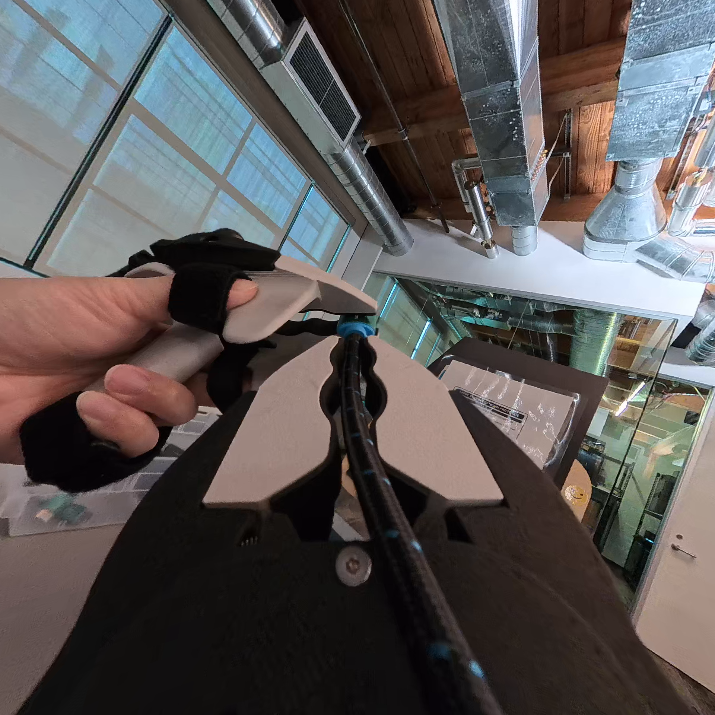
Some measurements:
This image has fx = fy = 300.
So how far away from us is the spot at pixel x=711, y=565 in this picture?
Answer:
2.56 m
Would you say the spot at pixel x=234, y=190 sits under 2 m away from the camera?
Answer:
no
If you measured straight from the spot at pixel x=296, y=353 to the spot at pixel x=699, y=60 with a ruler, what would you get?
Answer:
2.20 m
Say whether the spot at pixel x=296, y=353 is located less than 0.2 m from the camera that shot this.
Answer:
yes
